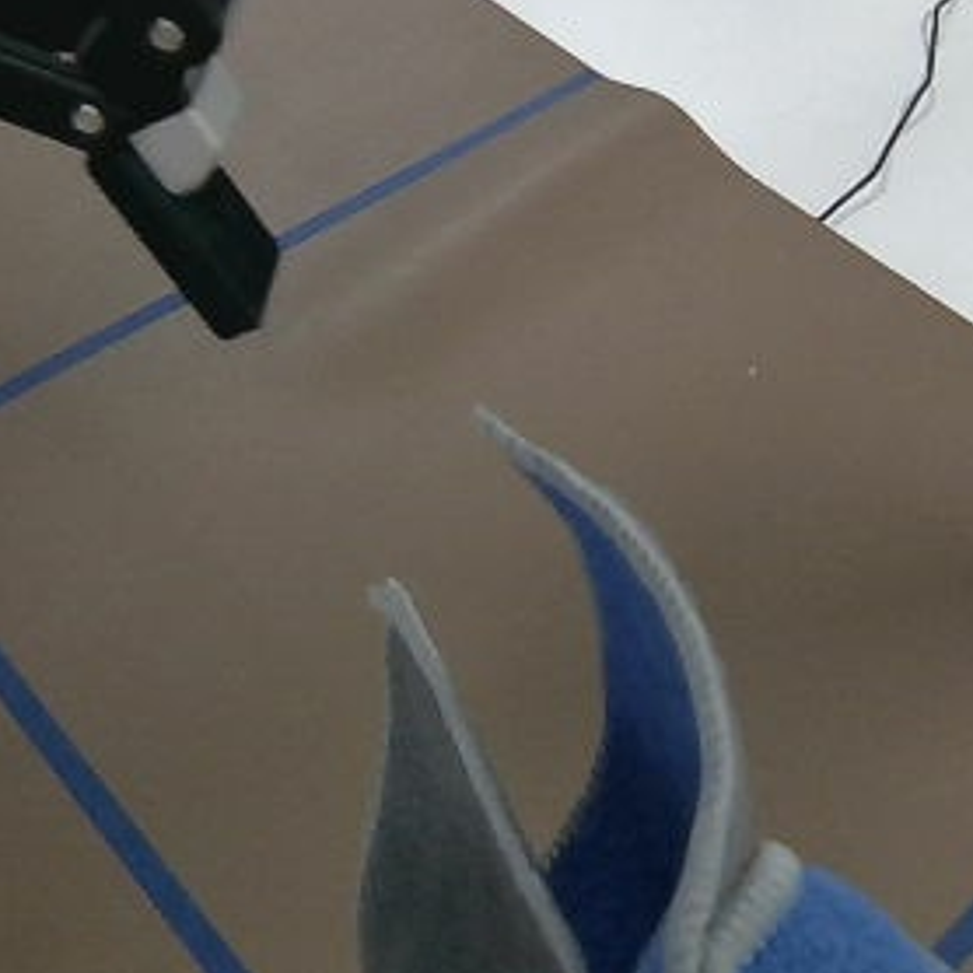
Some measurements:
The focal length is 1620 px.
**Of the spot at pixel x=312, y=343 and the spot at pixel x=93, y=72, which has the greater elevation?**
spot at pixel x=93, y=72

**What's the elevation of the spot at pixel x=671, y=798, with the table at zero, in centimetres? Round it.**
32

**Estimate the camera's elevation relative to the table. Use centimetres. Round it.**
50

